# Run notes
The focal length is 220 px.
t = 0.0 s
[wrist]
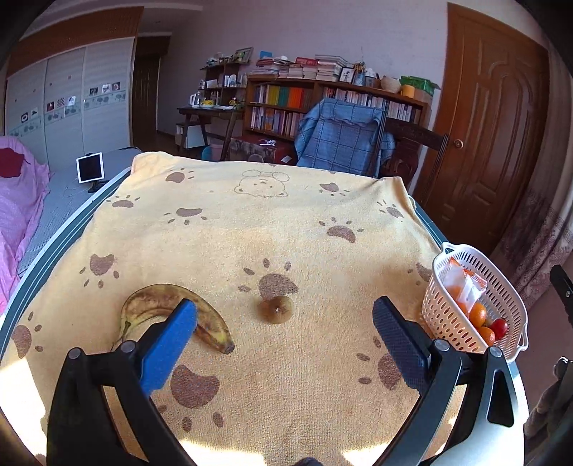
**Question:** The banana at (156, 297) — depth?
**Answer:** Roughly 17.9 centimetres.

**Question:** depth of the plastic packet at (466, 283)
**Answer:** Roughly 20.4 centimetres from the viewpoint.

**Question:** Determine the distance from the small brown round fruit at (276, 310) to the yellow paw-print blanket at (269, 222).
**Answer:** Just about 15.7 centimetres.

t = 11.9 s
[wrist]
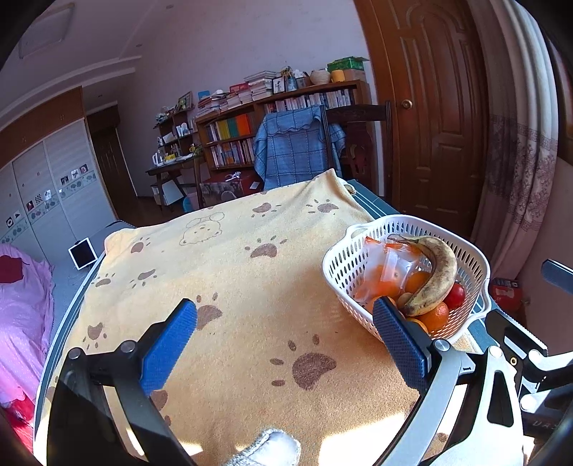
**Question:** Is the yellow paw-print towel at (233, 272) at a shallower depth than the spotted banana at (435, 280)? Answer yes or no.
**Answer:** No.

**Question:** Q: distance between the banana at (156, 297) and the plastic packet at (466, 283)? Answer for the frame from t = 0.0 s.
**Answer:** Somewhere around 35.1 centimetres.

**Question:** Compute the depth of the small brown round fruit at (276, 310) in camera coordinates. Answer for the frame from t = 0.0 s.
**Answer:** Close to 19.8 centimetres.

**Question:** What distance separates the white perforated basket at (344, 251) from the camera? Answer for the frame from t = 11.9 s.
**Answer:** It's about 24.8 centimetres away.

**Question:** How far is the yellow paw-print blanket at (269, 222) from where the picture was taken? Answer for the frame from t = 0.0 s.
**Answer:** Looks like 32.7 centimetres.

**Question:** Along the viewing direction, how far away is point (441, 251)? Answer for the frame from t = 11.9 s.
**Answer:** I'd say 20.3 centimetres.

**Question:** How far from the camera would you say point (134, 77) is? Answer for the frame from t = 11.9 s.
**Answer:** 249.3 centimetres from the camera.

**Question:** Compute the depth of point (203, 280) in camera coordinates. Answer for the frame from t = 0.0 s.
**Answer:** Estimated at 23.4 centimetres.

